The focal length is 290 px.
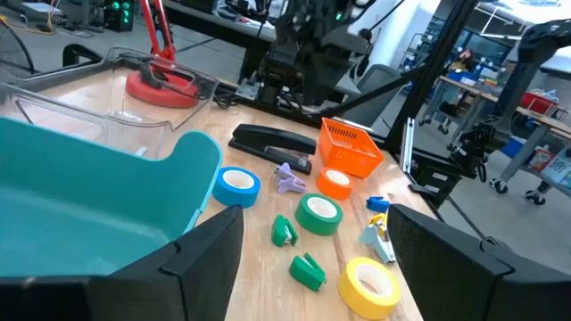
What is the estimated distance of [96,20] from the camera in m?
4.147

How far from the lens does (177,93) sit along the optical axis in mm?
578

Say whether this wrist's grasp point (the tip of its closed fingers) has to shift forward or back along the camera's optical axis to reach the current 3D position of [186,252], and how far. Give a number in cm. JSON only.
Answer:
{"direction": "back", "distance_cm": 4.1}

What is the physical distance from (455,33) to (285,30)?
45.7 centimetres

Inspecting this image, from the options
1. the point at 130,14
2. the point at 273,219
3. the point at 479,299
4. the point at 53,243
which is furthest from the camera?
the point at 130,14

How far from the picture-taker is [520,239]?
2.658 metres

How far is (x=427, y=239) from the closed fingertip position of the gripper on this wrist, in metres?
0.041

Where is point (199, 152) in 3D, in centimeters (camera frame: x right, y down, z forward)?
(-8.2, -1.0, 26.8)

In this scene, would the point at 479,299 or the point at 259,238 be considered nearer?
the point at 479,299

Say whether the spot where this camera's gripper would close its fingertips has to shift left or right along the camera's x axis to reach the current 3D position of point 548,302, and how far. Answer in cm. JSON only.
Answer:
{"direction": "right", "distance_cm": 3.4}

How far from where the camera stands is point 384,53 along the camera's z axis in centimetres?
462.1

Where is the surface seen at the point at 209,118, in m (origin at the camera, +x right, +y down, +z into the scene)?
(-0.162, -0.093, 0.596)

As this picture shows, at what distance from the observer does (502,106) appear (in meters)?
0.737

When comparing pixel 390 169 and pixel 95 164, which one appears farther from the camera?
pixel 390 169

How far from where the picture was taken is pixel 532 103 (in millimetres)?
3595

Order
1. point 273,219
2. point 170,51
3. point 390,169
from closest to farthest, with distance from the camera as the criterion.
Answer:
point 273,219 < point 170,51 < point 390,169

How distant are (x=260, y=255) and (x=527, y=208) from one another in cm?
437.5

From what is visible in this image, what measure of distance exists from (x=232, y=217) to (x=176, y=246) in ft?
0.077

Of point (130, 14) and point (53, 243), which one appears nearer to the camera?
point (53, 243)

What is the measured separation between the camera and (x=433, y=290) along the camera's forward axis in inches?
3.12

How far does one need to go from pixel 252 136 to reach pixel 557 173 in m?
4.288

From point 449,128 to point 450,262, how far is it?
5.995 m

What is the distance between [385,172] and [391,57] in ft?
15.012

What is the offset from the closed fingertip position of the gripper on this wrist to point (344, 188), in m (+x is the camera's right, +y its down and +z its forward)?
(0.084, 0.023, 0.367)

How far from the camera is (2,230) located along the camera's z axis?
9.58 inches

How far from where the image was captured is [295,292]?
11.31 inches

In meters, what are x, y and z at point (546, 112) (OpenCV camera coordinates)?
(3.190, -0.624, 3.522)
